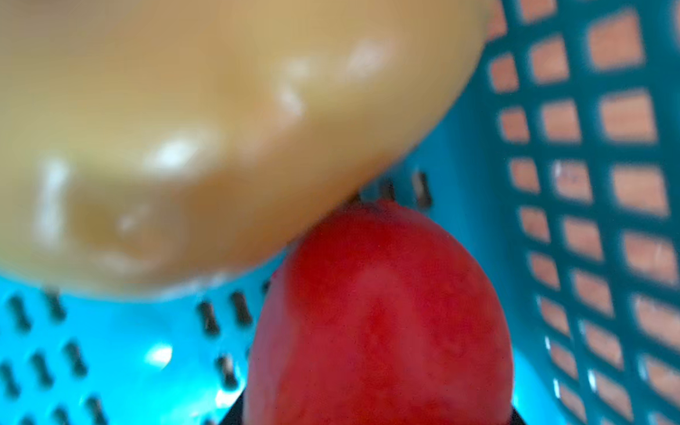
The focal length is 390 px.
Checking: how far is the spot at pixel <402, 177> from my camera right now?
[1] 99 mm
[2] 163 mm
[1] 99 mm
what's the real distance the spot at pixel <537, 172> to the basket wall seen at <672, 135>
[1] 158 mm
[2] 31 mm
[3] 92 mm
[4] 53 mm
[2] 31 mm
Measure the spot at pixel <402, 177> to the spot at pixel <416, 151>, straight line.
7 mm.
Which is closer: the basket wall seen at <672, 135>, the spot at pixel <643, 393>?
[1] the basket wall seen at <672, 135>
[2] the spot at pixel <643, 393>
[1] the basket wall seen at <672, 135>
